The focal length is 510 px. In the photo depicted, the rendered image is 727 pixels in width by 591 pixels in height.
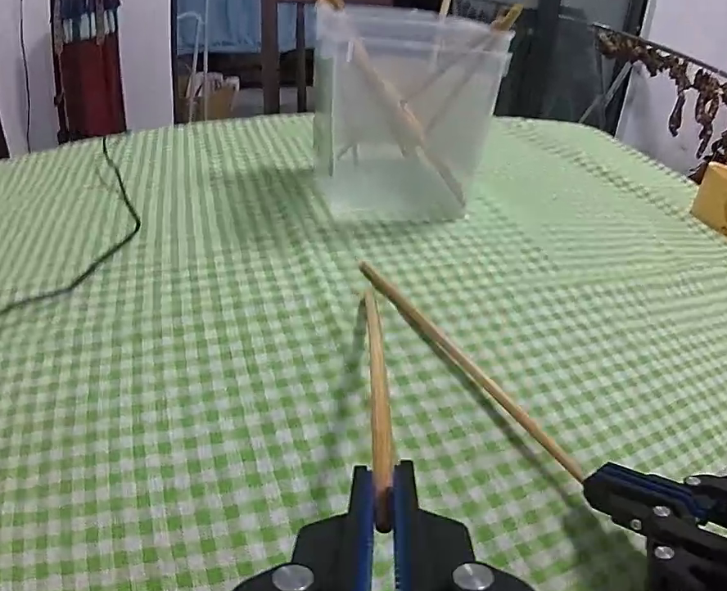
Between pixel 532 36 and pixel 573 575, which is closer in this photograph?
pixel 573 575

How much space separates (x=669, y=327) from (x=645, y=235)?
171 millimetres

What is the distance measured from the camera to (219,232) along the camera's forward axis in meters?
0.390

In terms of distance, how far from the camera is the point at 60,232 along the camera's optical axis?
383 millimetres

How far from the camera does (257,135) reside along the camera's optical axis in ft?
1.952

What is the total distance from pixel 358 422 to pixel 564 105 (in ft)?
8.708

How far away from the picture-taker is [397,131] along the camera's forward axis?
15.12 inches

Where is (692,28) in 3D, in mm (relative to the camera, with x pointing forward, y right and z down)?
(2065, 1781, -1557)

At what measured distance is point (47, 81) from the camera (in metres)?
1.352

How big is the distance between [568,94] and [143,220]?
2553 mm

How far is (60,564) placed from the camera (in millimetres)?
164

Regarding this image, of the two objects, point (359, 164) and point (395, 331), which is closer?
point (395, 331)

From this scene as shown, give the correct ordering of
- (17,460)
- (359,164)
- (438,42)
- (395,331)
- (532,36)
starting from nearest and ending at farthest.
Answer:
(17,460)
(395,331)
(438,42)
(359,164)
(532,36)

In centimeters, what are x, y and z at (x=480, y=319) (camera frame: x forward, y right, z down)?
(32.4, 7.7, 1.5)

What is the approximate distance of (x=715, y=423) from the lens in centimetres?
26.0

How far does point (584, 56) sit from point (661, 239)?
2313mm

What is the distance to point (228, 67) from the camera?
9.064 ft

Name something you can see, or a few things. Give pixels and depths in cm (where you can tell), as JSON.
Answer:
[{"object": "tabletop", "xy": [140, 376], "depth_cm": 25.8}, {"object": "clear container", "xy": [406, 119]}]
